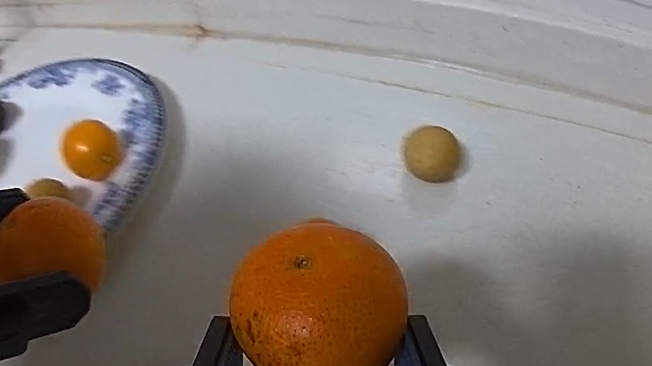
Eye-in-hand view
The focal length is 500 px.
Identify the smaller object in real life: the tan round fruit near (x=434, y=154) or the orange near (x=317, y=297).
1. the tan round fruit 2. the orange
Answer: 1.
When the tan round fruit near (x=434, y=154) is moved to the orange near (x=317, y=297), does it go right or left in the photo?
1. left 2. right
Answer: 1.
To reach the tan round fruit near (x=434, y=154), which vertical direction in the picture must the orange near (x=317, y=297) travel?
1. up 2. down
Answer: 1.
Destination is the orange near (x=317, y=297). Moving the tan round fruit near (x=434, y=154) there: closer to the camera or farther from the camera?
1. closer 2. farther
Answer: 1.
